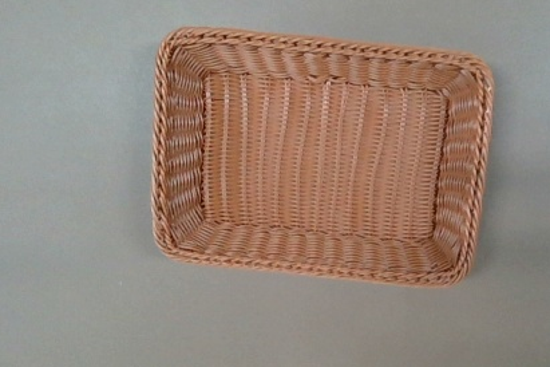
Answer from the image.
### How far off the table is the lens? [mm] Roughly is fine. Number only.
600

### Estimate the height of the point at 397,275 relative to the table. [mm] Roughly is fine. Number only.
59

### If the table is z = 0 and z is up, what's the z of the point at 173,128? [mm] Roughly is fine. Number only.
43

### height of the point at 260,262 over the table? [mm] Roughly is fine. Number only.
60

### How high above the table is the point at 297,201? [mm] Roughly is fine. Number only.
0

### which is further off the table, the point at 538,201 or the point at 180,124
point at 180,124

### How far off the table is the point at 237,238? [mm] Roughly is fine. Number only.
25

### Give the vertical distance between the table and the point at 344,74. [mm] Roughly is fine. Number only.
21

